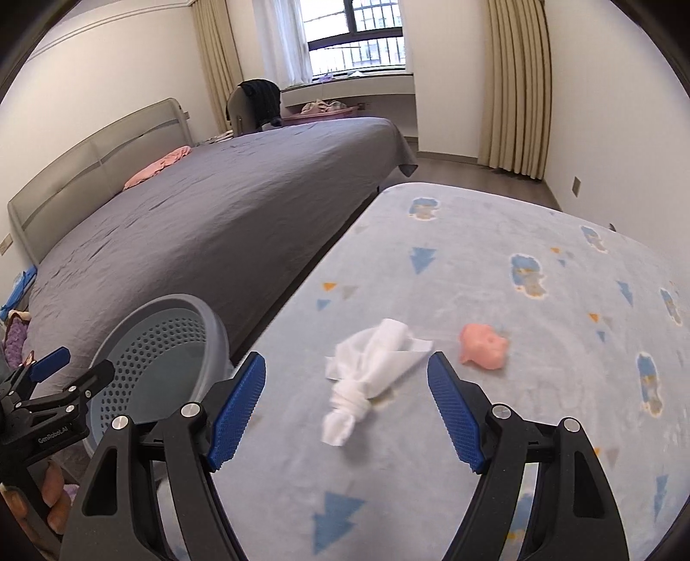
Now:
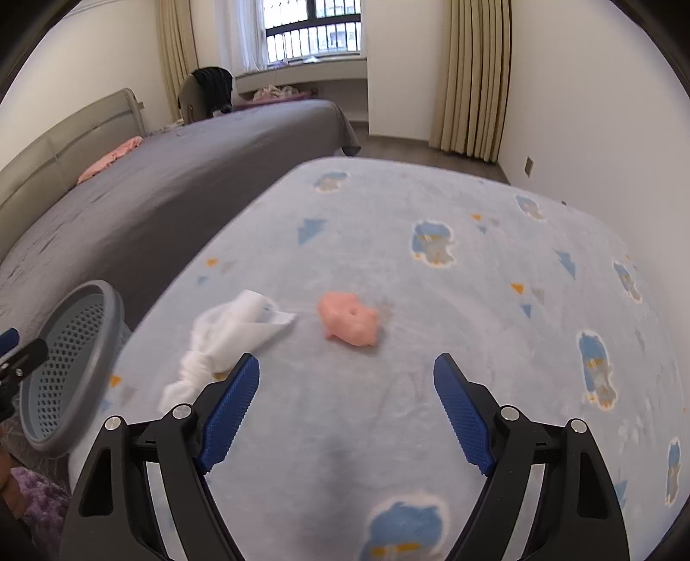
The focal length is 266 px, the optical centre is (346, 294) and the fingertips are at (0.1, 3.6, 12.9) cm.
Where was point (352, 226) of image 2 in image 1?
[460, 257]
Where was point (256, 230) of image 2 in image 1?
[369, 255]
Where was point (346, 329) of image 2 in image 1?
[487, 355]
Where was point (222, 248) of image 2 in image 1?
[336, 272]
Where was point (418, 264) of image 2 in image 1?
[521, 296]
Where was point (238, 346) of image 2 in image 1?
[391, 372]
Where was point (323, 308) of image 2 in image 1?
[467, 337]
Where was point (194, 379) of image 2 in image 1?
[352, 407]
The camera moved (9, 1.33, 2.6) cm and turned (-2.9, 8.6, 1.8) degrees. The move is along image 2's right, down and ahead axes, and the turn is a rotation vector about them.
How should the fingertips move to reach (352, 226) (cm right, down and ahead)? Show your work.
In image 1: (460, 257)
Lens distortion: too large to triangulate
Depth by eye ~ 31.5 cm
Right of the camera ~ 0.8 cm
Down from the camera ~ -8.2 cm
Offset = (right, down, depth) - fingertips = (0.8, -8.2, 31.5) - (0.1, 3.6, 12.9) = (0.7, -11.8, 18.6) cm
If I closed now, would that point be between the fingertips? no
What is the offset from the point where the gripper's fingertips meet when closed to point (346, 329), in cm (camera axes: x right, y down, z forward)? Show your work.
In image 1: (487, 355)
Lens distortion: too large to triangulate
Depth by eye ~ 19.3 cm
Right of the camera = (x - centre x) * depth / focal length = (346 - 346) * 19.3 / 266 = 0.0 cm
Down from the camera = (y - centre y) * depth / focal length = (329 - 294) * 19.3 / 266 = 2.5 cm
Offset = (right, down, depth) - fingertips = (0.0, 2.5, 19.3) - (0.1, 3.6, 12.9) = (-0.1, -1.1, 6.4) cm
If I closed now, would that point be between the fingertips? no
